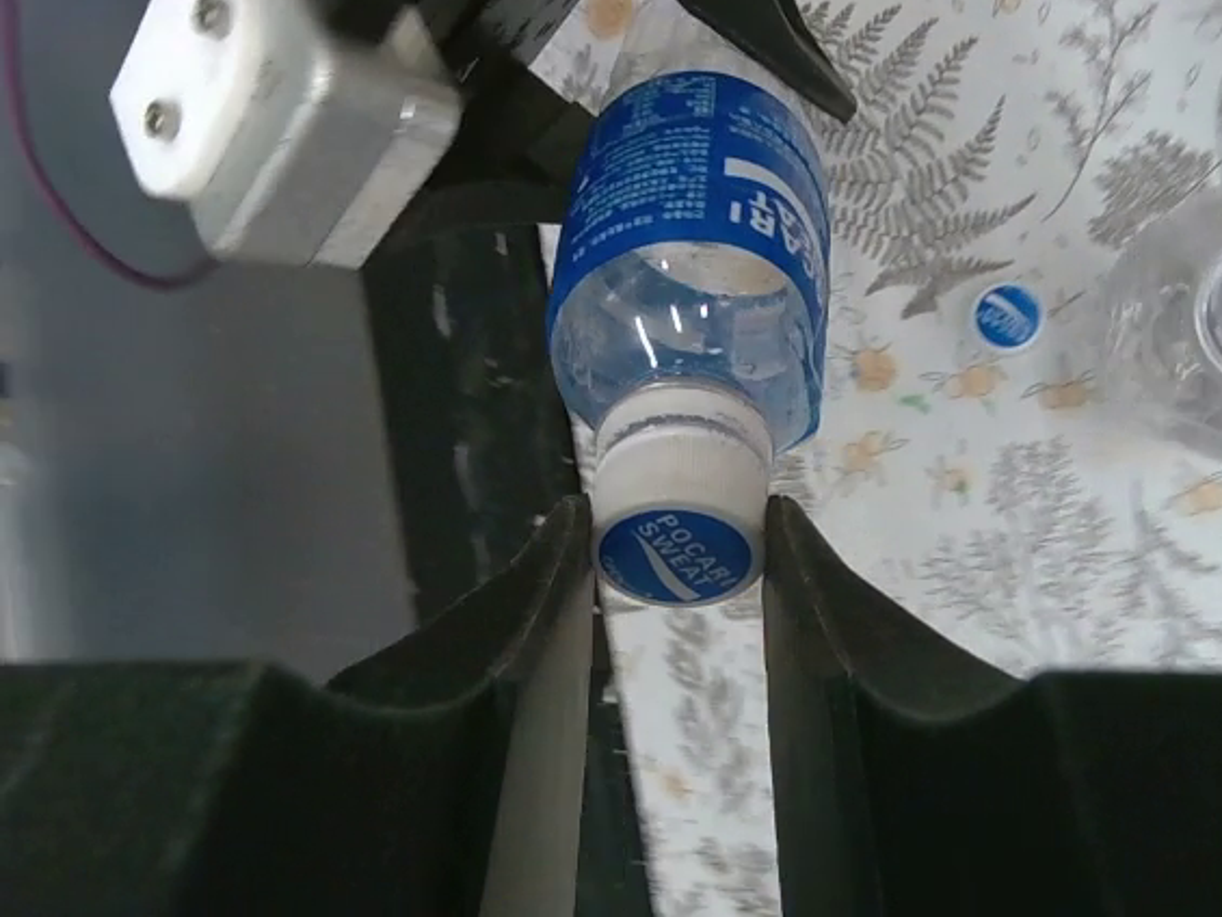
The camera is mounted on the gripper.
Side to side, the width of the blue bottle cap seen at [1006, 312] is about twenty-six millimetres.
The breadth of the blue-labelled bottle is about fifty-three millimetres.
The z-distance from the camera to the blue bottle cap seen at [1006, 312] is three hundred thirty-three millimetres.
